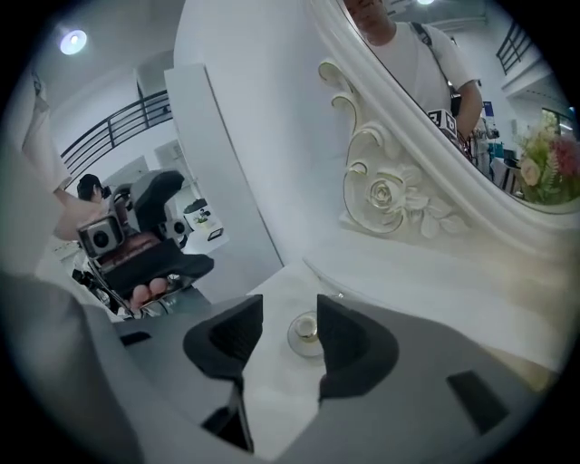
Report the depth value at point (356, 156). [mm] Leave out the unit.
198
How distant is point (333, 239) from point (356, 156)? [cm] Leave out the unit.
17.3
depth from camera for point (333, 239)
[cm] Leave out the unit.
29.3
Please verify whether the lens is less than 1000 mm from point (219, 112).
Yes.
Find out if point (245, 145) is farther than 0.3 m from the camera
Yes.
